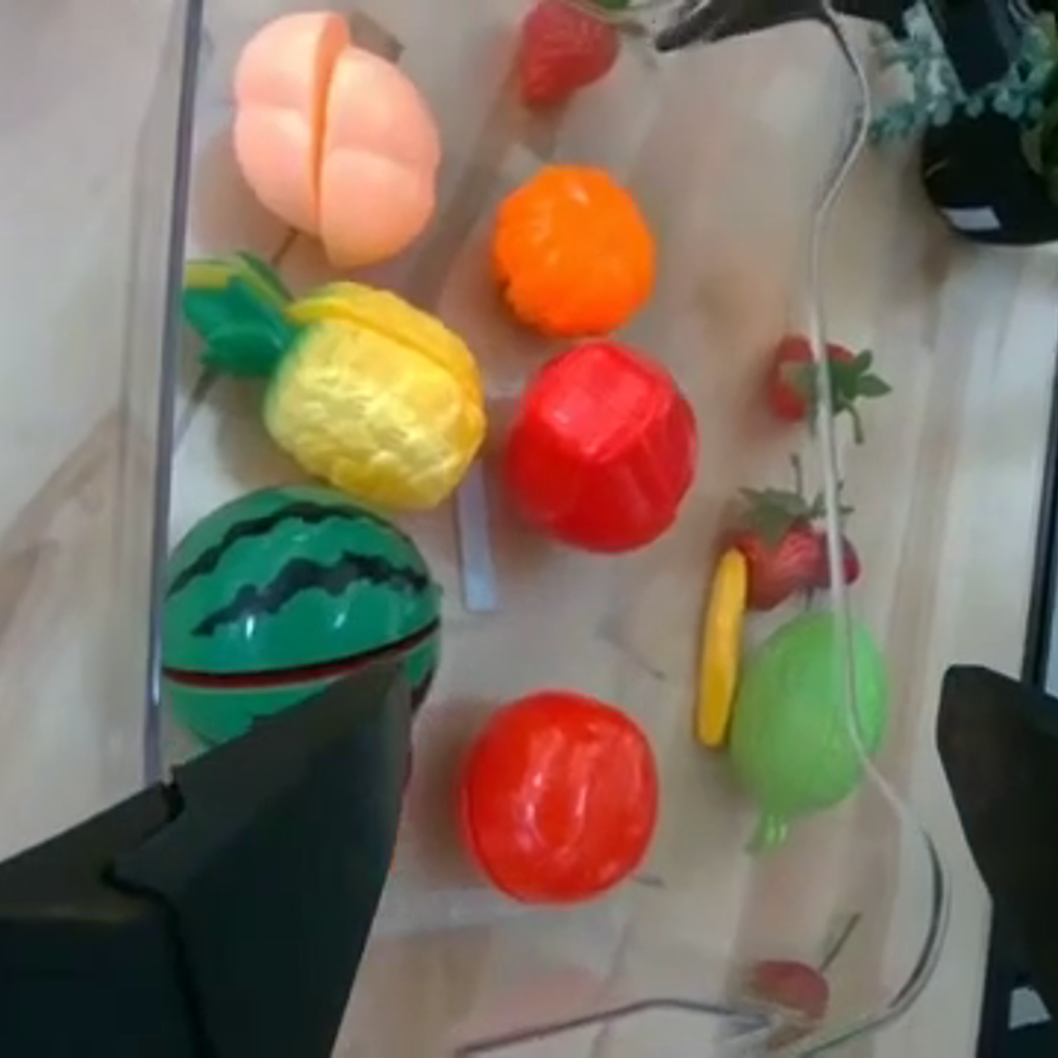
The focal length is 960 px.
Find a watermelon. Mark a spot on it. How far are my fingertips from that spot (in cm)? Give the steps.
Where the fingertips would meet: at (681, 704), depth ≈ 11.0 cm
Watermelon: at (301, 583), depth ≈ 19.3 cm
Forward = object depth - fingertip depth = 19.3 - 11.0 = 8.3 cm
Right of the fingertips ≈ -6.9 cm
Down from the fingertips ≈ -1.0 cm
Straight-line distance = √(forward² + right² + down²) = √(8.3² + (-6.9)² + (-1.0)²) = 10.8 cm
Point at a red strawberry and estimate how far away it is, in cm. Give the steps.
Position in the image: (574, 63)
Opposite edges: (518, 52), (615, 52)
Size in the image = 615 - 518 = 97 px
Real size ≈ 3.2 cm
Depth = focal length × real size / size in the image = 960 × 3.2 / 97 = 31.7 cm
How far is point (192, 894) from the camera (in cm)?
5.9
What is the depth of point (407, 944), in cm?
24.8
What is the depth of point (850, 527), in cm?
38.7
